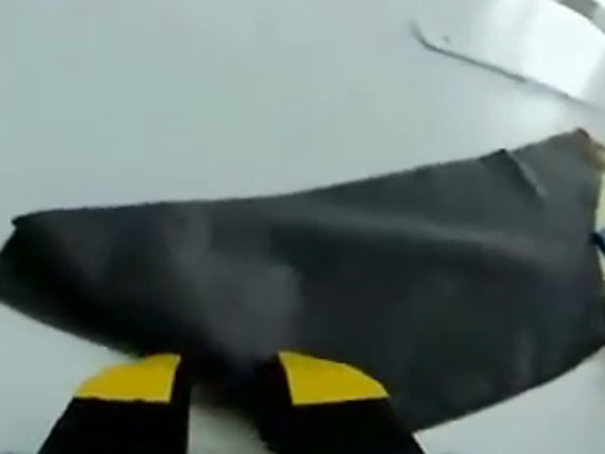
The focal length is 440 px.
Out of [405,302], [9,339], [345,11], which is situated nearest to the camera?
[9,339]

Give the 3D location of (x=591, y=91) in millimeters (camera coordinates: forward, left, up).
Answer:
(463, -387, 157)

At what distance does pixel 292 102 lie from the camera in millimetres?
253

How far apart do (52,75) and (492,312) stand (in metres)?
0.268

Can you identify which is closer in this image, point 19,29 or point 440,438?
point 440,438

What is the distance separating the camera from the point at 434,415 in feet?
0.495

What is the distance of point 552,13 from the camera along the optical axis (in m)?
0.750

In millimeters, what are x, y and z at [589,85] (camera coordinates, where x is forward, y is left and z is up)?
(480, -400, 171)

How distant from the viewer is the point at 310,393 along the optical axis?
98 mm

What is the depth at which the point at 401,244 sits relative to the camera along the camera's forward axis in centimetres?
18.7

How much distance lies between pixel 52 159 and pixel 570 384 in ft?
0.890

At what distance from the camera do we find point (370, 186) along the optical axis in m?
0.211

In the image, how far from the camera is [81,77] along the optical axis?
0.726 ft

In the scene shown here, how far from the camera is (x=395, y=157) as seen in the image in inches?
9.50

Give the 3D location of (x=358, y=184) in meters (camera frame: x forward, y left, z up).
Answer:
(0.210, -0.027, 0.020)

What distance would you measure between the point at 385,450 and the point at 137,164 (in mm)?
164

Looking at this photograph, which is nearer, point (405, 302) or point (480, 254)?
point (405, 302)

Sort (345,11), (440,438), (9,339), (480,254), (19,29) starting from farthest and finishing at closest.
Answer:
(345,11) → (19,29) → (480,254) → (440,438) → (9,339)

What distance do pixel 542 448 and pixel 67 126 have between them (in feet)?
0.886

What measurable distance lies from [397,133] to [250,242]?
0.135m

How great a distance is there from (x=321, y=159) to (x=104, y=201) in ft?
0.358

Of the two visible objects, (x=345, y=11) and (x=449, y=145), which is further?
(x=345, y=11)

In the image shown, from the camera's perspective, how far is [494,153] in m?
0.270
